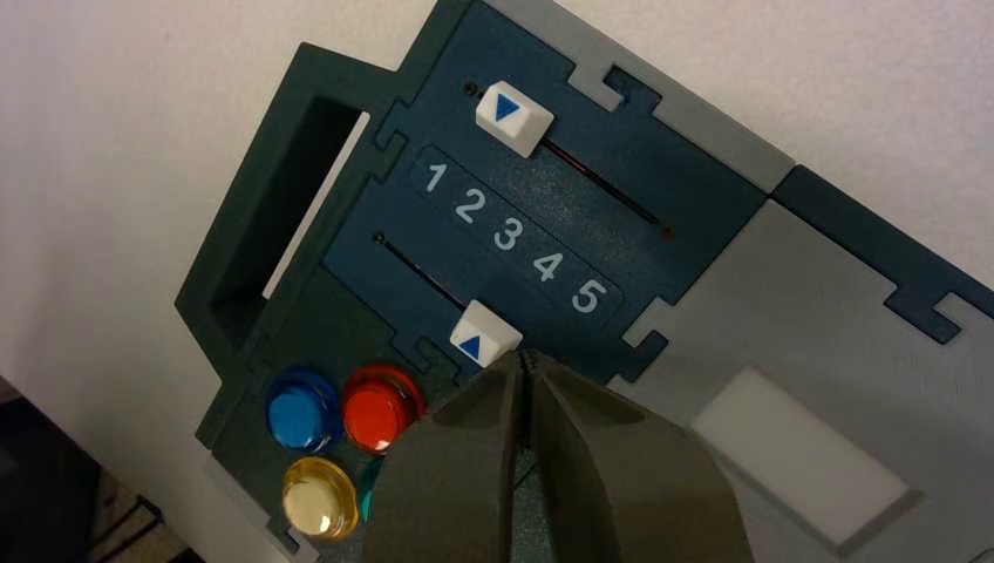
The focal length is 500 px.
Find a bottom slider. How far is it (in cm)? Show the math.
Pixel: (483, 334)
Endpoints: (469, 356), (499, 317)
Apparent size = sqrt((499 - 469)^2 + (356 - 317)^2) = 49 px
Physical size: about 1.5 cm
Distance = focal length * physical size / apparent size = 500 * 1.5 / 49 = 15.3 cm
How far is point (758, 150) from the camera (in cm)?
12.7
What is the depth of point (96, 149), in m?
0.33
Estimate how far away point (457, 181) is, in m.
0.15
